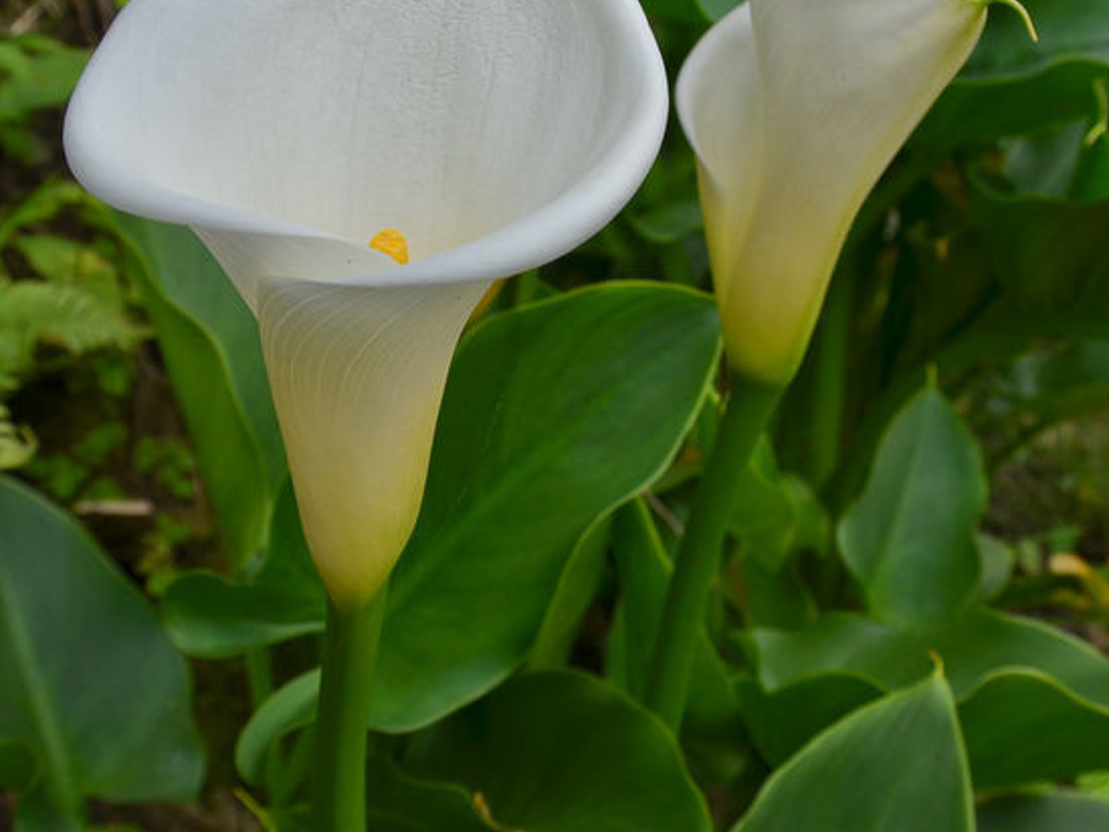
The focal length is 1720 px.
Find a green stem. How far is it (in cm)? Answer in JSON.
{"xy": [706, 544], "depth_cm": 41.8}
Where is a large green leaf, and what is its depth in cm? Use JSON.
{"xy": [994, 693], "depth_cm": 47.0}
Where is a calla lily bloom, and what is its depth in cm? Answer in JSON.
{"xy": [374, 160], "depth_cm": 35.0}
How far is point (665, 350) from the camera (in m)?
0.445
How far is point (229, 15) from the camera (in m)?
0.328
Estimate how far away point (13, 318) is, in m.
0.573
